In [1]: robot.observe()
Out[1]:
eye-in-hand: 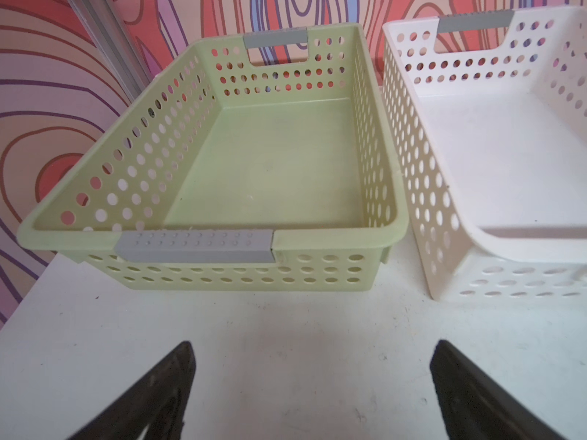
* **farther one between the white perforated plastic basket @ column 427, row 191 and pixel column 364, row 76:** Pixel column 364, row 76
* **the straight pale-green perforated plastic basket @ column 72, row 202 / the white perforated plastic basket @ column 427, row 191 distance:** 22.7 cm
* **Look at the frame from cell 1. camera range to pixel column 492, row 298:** 14.7 cm
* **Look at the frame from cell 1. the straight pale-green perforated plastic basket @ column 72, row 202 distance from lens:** 16.9 cm
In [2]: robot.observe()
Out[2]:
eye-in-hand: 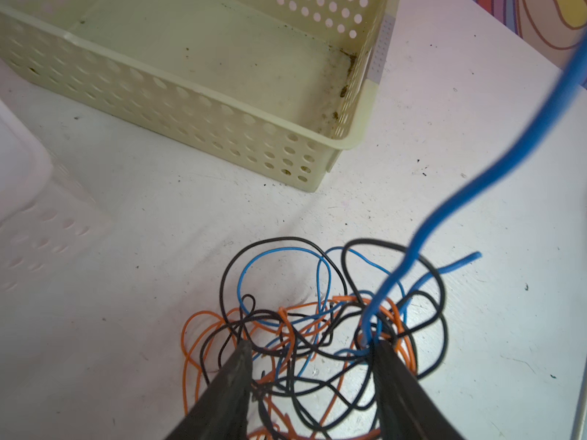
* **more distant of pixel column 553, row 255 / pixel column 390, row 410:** Pixel column 553, row 255
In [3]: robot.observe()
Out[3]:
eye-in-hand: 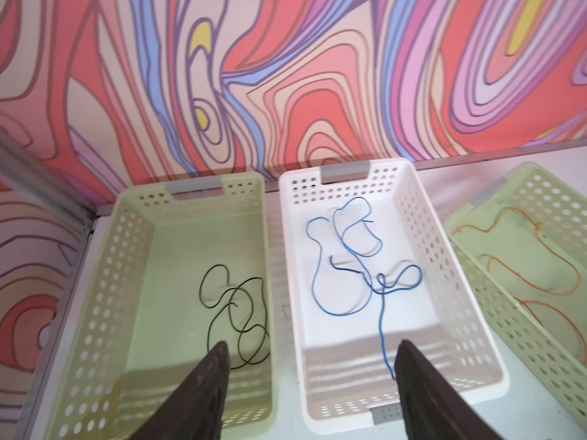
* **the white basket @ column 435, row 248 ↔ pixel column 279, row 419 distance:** 28.0 cm
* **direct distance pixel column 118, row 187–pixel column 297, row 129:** 33.7 cm
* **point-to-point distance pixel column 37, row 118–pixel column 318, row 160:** 40.9 cm
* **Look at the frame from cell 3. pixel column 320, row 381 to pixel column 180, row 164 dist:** 38.9 cm
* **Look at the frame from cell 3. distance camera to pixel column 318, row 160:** 47.4 cm
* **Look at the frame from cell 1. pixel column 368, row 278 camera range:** 16.2 cm
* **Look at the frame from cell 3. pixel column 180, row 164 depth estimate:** 44.8 cm
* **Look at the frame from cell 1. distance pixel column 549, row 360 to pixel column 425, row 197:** 11.6 cm
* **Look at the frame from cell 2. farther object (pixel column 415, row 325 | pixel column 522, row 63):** Pixel column 522, row 63
